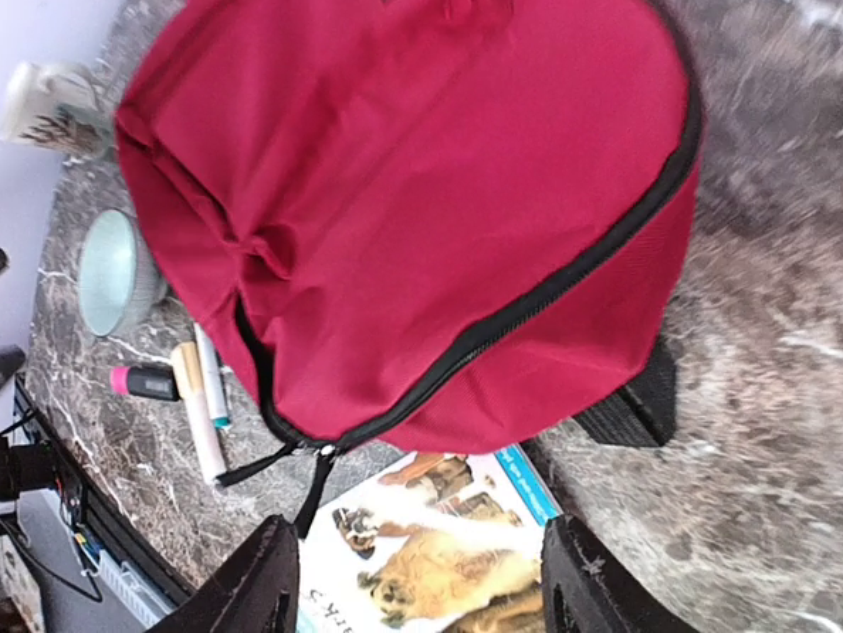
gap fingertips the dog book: 0.19 meters.
